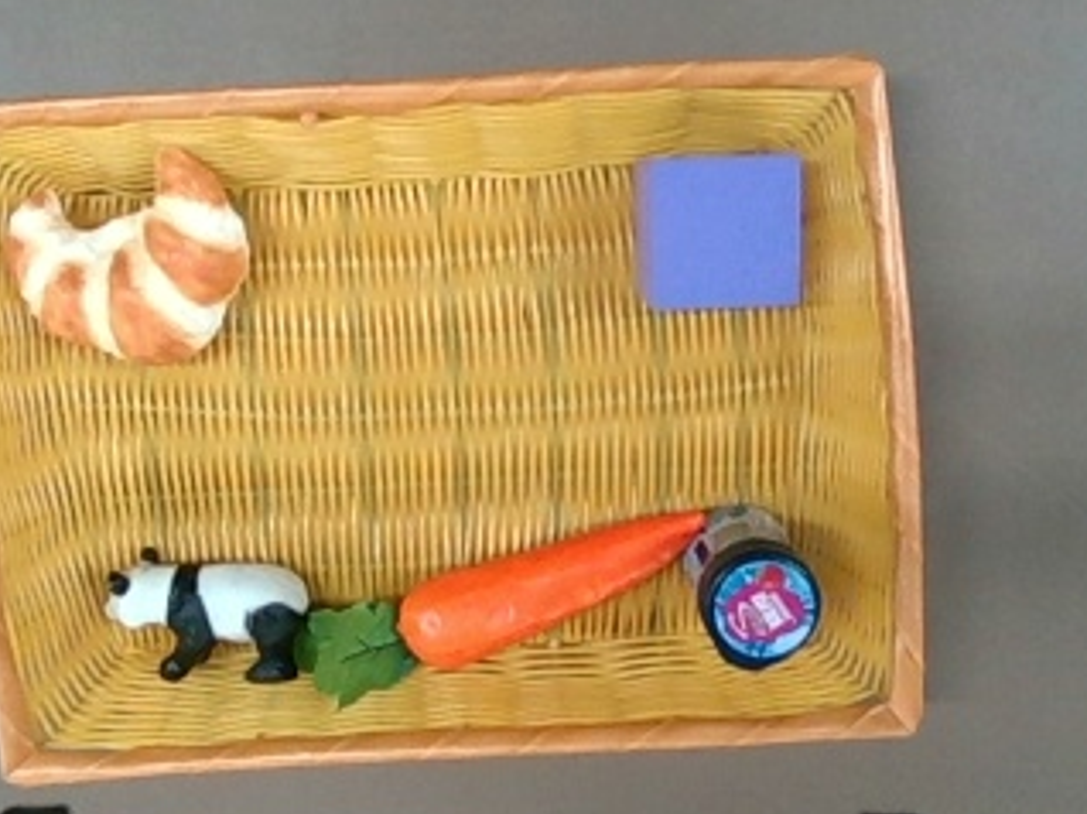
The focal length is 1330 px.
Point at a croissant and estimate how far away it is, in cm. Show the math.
Position in the image: (138, 289)
Edge pixels: (29, 305), (245, 229)
Size in pixels = √((245 - 29)² + (305 - 229)²) = 229 px
Actual size ≈ 9.7 cm
Distance from the camera = focal length × actual size / size in pixels = 1330 × 9.7 / 229 = 56.3 cm
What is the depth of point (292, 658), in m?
0.589
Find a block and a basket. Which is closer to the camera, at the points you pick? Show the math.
Block: at (716, 213), depth ≈ 53.1 cm
Basket: at (442, 377), depth ≈ 60.2 cm
Depths: 53.1 < 60.2
Closer to the camera: block
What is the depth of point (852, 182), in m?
0.546
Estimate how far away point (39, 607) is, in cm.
58.2
